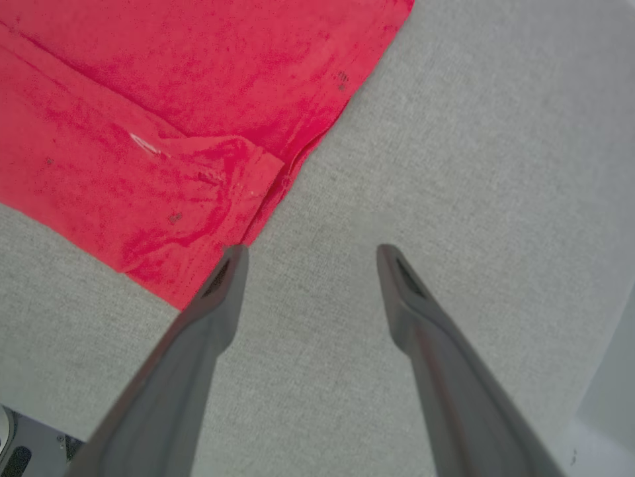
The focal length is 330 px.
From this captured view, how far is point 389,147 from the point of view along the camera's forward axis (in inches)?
8.28

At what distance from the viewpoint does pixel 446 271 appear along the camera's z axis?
0.22 meters

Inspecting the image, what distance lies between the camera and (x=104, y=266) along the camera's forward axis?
0.18m

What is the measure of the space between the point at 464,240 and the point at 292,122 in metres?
0.14

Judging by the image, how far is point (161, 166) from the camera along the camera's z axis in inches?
7.18

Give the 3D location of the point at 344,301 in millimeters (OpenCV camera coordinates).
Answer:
(17, 41, 211)

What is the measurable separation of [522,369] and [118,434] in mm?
279

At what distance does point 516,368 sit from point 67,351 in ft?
1.01

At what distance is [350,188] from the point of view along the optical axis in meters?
0.21

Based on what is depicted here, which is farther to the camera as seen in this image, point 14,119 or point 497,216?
point 497,216

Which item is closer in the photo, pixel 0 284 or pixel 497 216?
pixel 0 284

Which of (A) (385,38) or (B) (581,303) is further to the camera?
(B) (581,303)

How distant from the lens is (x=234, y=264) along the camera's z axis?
0.10 metres

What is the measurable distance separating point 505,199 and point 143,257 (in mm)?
243

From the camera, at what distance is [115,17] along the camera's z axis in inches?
6.87

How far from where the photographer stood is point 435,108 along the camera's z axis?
0.22m

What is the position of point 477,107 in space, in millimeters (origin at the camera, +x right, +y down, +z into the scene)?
(111, -91, 224)

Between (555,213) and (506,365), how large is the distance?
119mm

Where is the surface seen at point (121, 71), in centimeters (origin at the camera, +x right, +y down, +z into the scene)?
(-11.2, -9.5, 17.6)

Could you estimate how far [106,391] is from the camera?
0.20 metres

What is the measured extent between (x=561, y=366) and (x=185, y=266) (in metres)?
0.29
